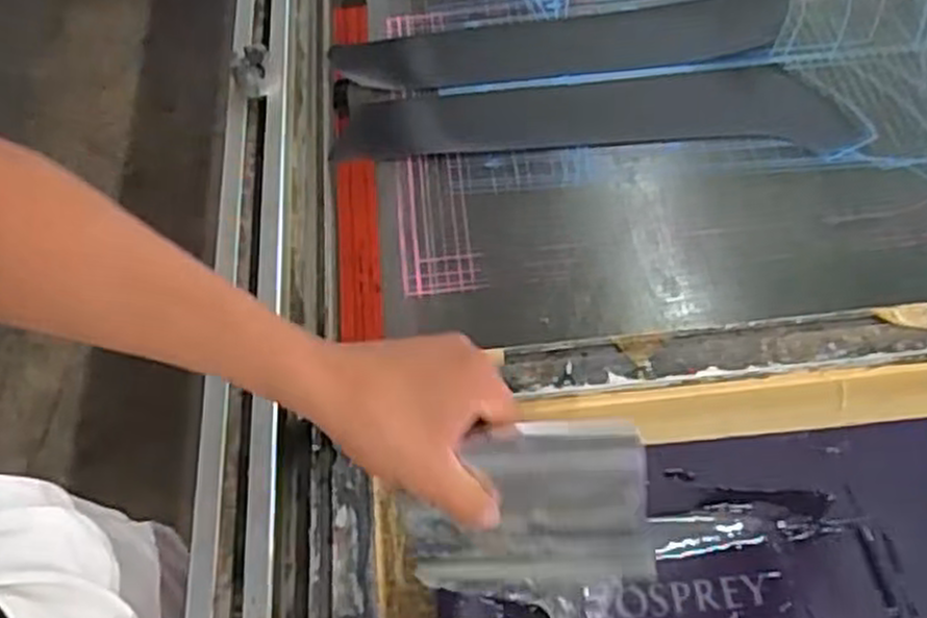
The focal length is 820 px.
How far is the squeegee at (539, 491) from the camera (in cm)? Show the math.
Edge pixels: (400, 506), (646, 506)
Real size ~ 13.8 cm
Apparent size = 646 - 400 = 246 px
Depth = focal length * real size / apparent size = 820 * 13.8 / 246 = 46.0 cm
